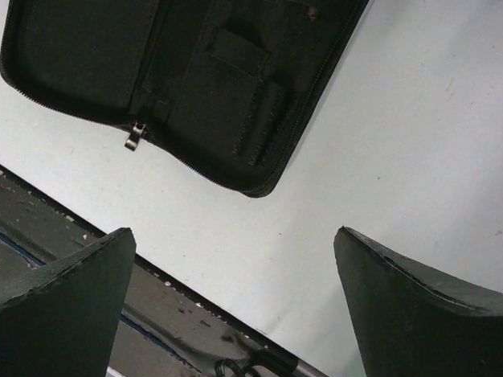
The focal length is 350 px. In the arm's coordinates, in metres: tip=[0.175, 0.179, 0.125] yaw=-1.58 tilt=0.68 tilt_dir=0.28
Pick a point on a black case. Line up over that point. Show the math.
Black case: at (200, 74)
Where the gripper would land: (264, 188)
Offset right in the image ~ -0.048 m
Offset up in the image ~ 0.076 m
Image right, in the arm's axes = (cos(yaw), sin(yaw)) = (cos(-1.58), sin(-1.58)) = (-0.009, -1.000)
Image up, in the arm's axes = (-sin(yaw), cos(yaw)) = (1.000, -0.009)
Move = offset right * image right + offset up * image up = -0.048 * (-0.009, -1.000) + 0.076 * (1.000, -0.009) = (0.076, 0.047) m
Goal = tip + move = (0.175, 0.179) + (0.076, 0.047) = (0.251, 0.226) m
Distance to move = sqrt(0.076**2 + 0.047**2) = 0.089 m
Lined up before moving (within 0.02 m)? 0.089 >= 0.02, so no
